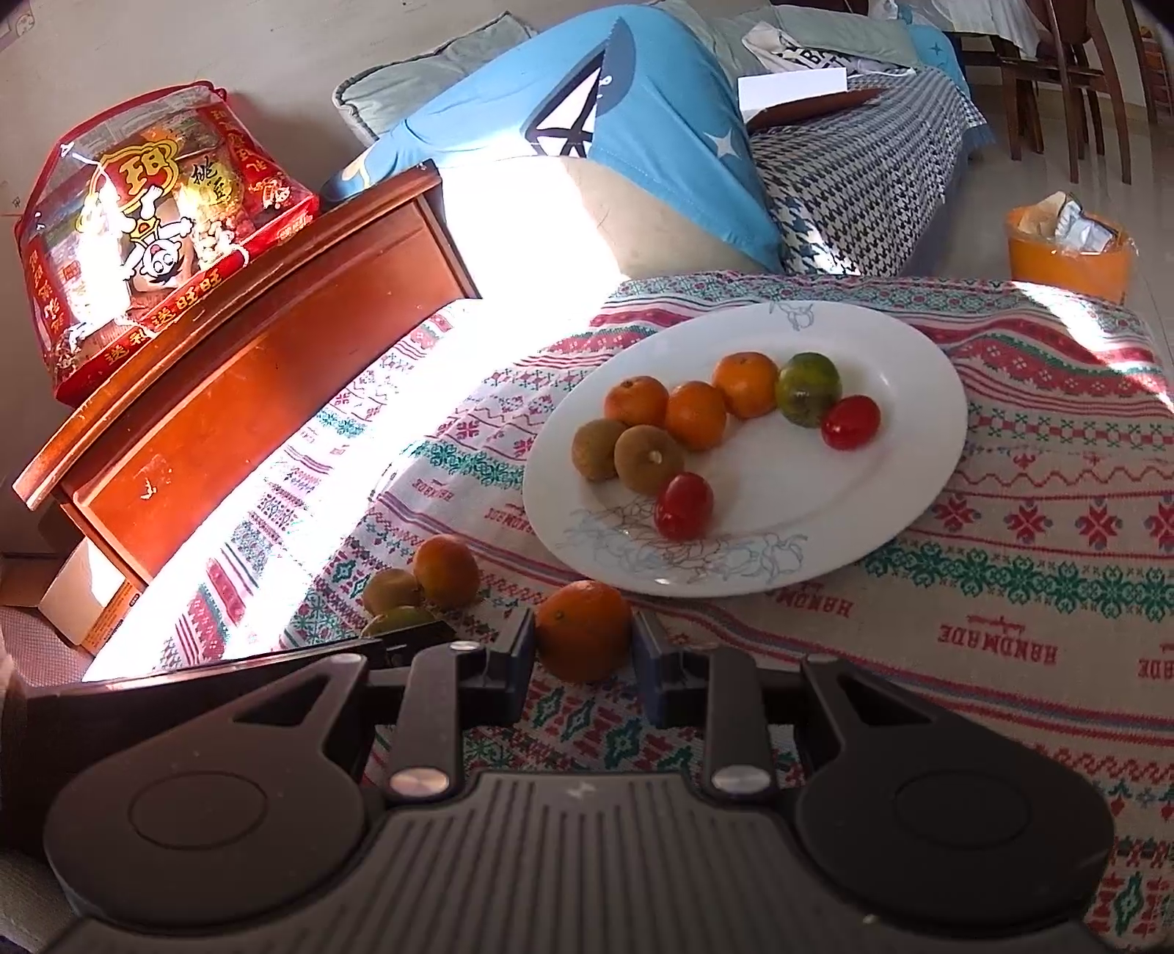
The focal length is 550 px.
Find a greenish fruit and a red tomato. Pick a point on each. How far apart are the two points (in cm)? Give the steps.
Greenish fruit: at (808, 385), depth ≈ 20.6 cm
Red tomato: at (682, 511), depth ≈ 19.2 cm
Difference across the image ≈ 7.6 cm
Depth difference = 20.6 - 19.2 = 1.4 cm
Total distance = √(difference across the image² + depth difference²) = √(7.6² + 1.4²) = 7.7 cm
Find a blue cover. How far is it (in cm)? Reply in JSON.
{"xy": [617, 87], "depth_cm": 30.0}
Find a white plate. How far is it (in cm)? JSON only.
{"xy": [800, 508], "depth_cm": 19.0}
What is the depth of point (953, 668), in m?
0.126
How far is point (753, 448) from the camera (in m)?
0.225
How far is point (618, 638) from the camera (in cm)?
13.8
